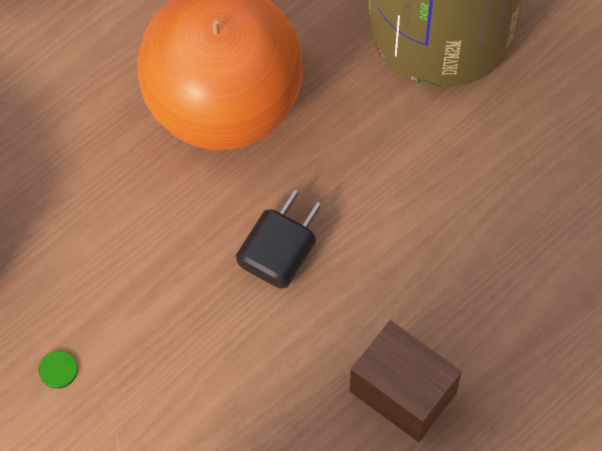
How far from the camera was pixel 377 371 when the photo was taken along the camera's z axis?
2.860ft

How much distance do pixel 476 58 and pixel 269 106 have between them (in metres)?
0.107

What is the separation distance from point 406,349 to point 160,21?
19.3cm

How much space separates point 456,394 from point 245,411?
99 millimetres

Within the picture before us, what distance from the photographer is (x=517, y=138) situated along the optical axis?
0.952m

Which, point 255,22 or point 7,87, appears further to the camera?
point 7,87

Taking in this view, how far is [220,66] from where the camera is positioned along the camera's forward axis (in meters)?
0.889

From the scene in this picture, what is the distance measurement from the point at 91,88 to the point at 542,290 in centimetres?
24.5

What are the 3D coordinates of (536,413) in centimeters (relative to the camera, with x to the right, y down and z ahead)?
(11.0, 8.8, 90.1)

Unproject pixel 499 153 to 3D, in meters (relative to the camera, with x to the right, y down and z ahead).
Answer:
(0.097, -0.035, 0.949)

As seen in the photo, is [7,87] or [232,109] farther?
[7,87]

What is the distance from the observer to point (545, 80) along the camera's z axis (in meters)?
0.964

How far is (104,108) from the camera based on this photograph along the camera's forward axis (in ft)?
3.150

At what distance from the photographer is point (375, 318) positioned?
0.919 meters

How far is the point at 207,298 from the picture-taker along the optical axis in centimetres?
92.3

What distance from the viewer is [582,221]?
93.6 centimetres
